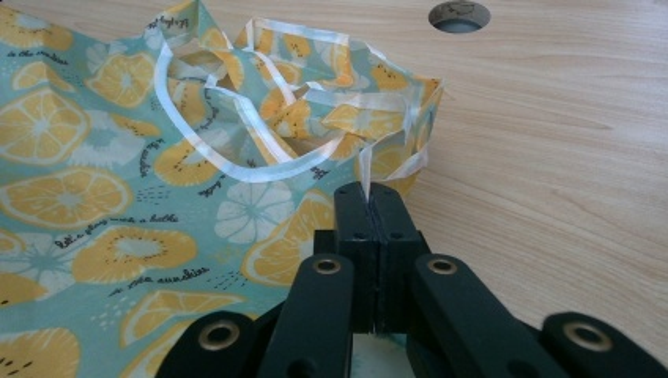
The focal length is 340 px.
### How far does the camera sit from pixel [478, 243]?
0.174 meters

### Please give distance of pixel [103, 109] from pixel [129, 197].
0.077 meters

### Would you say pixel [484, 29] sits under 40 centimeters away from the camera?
yes

